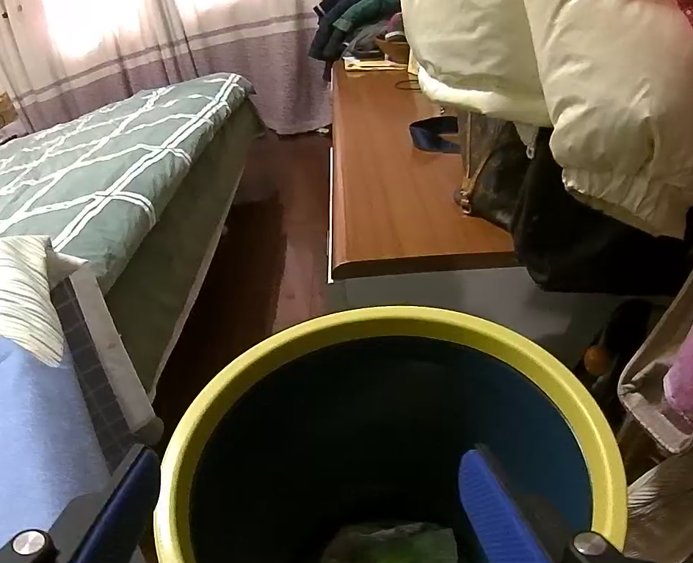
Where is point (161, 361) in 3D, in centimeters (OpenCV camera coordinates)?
(-41.3, 17.4, 94.0)

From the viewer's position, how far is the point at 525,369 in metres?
0.249

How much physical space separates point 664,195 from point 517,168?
0.354 meters

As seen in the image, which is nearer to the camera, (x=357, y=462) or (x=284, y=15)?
(x=357, y=462)

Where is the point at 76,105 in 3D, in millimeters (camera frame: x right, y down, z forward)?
(-1851, -1312, 2604)

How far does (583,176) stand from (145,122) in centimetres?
154.2

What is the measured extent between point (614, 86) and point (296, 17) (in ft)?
8.870

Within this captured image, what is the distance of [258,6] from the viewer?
2361mm

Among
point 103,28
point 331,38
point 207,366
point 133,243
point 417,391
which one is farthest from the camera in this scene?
point 103,28

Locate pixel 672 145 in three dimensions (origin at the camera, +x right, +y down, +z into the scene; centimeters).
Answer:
(15.6, -7.0, 16.7)

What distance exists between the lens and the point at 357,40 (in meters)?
1.847

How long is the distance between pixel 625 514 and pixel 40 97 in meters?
3.619

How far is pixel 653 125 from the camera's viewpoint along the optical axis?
165mm

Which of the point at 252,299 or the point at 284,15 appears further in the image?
the point at 284,15

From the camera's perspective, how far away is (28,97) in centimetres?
249.8

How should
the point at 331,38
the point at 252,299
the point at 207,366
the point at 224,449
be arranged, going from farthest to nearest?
the point at 331,38, the point at 252,299, the point at 207,366, the point at 224,449

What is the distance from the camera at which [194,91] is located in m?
1.695

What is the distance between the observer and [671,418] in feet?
0.759

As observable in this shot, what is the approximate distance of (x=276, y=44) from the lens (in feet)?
8.120

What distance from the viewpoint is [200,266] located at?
123.2cm

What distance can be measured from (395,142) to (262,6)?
6.879ft

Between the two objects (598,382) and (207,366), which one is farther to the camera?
(207,366)

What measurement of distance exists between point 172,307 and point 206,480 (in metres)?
0.867
